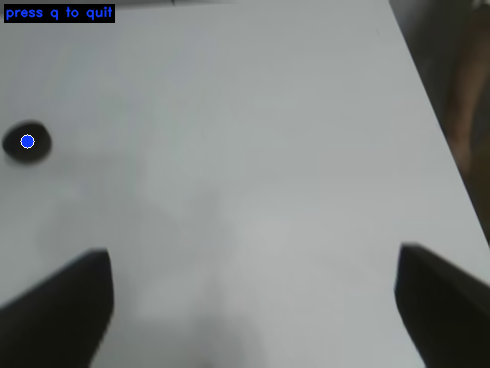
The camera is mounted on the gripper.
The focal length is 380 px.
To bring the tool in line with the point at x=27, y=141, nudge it left.
